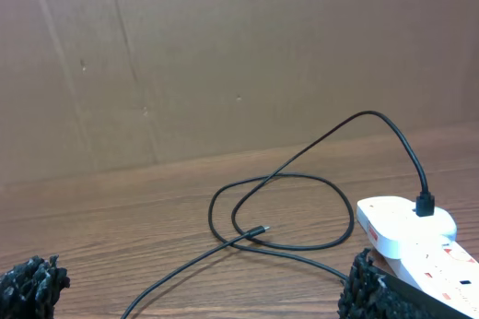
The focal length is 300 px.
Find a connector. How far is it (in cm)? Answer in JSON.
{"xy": [426, 199], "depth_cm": 26.8}
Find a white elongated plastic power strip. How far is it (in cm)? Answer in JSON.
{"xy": [412, 239], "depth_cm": 26.3}
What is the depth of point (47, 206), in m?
0.56
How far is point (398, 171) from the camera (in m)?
0.45
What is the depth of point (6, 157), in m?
0.68
